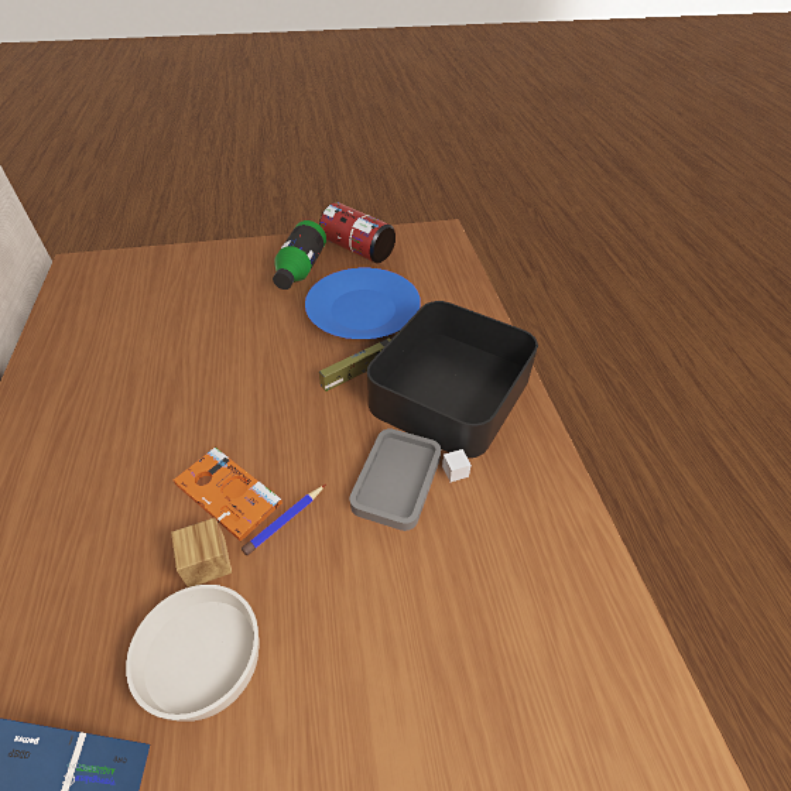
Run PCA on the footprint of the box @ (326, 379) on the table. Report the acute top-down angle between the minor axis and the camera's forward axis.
36 deg
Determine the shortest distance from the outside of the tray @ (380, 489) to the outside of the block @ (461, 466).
5 mm
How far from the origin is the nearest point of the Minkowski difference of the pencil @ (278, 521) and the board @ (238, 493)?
10 mm
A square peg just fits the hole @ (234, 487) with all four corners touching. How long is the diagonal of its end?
30 mm
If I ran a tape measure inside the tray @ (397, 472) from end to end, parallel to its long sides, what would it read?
103 mm
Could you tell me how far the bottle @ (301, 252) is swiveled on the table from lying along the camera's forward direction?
12 deg
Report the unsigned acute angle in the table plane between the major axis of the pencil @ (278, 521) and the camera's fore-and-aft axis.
43 deg
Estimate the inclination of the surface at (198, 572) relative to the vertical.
0 deg
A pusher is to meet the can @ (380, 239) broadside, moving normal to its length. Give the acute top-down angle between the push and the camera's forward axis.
39 deg
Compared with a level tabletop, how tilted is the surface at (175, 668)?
0 deg
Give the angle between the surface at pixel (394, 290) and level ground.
23 deg
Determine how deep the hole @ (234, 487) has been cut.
6 mm
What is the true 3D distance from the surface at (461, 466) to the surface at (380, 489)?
94 mm
